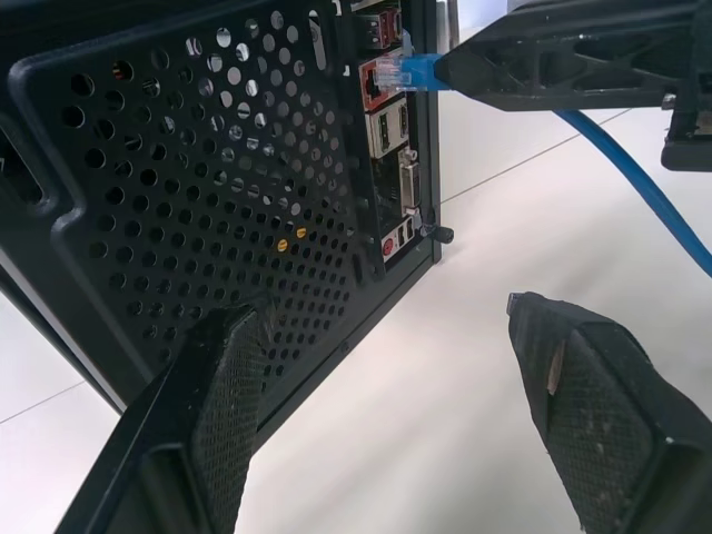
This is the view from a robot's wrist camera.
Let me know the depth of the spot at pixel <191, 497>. about 0.062 m
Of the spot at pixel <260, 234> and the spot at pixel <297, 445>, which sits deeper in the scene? the spot at pixel <297, 445>
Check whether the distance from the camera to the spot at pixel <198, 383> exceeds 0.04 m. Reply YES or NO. YES
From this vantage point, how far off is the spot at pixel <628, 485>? about 0.062 m
